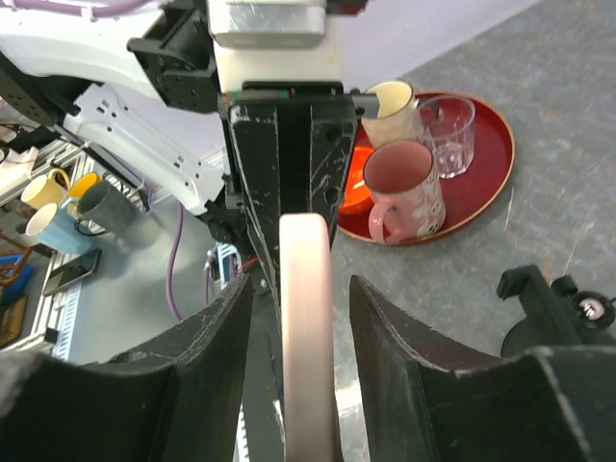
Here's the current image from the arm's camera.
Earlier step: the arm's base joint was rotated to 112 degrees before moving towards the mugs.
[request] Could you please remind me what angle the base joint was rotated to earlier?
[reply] 112 degrees
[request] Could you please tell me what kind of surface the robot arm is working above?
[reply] A grey tabletop
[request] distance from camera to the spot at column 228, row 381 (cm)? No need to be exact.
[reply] 10
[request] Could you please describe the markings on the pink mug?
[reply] Pale, light-coloured markings on its side
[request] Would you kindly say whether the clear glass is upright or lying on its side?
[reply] Upright
